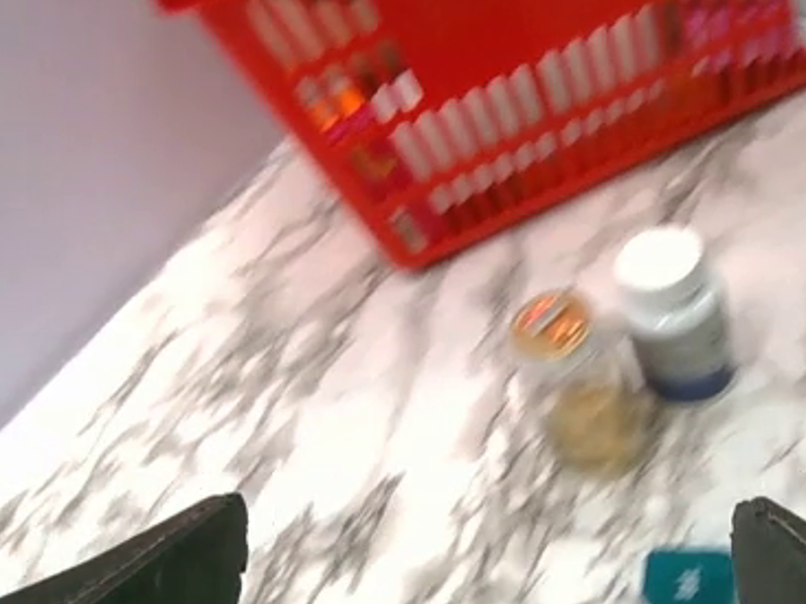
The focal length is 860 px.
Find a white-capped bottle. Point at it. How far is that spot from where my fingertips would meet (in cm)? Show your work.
Where the fingertips would meet: at (487, 521), depth ≈ 14.9 cm
White-capped bottle: at (668, 310), depth ≈ 39.2 cm
Ahead = object depth − fingertip depth = 39.2 − 14.9 = 24.3 cm
Right of the fingertips ≈ 7.2 cm
Down from the fingertips ≈ -6.5 cm
Distance = √(ahead² + right² + down²) = √(24.3² + 7.2² + (-6.5)²) = 26.2 cm
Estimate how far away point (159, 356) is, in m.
0.611
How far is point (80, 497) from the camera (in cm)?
54.9
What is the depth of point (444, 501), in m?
0.458
